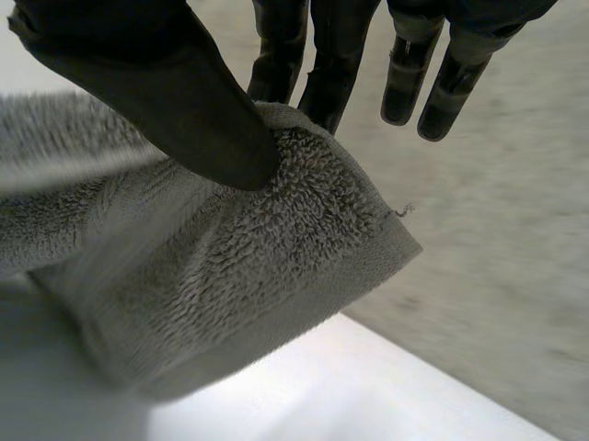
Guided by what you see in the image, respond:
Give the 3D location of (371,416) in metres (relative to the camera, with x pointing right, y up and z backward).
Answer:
(0.090, -0.226, -0.407)

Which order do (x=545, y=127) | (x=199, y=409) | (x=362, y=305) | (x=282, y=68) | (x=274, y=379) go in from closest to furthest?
(x=282, y=68) → (x=199, y=409) → (x=274, y=379) → (x=545, y=127) → (x=362, y=305)

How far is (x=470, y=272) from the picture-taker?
54.2 cm

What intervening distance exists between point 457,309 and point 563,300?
0.134 metres

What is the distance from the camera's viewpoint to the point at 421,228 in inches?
22.69

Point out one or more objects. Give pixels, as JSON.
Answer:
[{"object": "loose thread", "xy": [401, 210]}]

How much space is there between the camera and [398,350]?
0.574 m

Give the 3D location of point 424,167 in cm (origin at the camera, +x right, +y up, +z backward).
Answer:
(21.1, 7.9, -57.3)

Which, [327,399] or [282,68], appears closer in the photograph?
[282,68]

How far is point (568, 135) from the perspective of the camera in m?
0.483

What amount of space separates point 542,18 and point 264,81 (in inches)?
21.32

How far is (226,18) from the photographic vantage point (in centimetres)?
75.7

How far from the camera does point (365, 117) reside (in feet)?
2.026

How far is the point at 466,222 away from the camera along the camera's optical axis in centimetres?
54.5

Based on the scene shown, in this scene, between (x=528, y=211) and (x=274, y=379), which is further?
(x=528, y=211)

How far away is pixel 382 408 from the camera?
1.401 feet

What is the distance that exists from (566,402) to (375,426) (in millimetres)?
296

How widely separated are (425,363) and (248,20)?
0.713 m
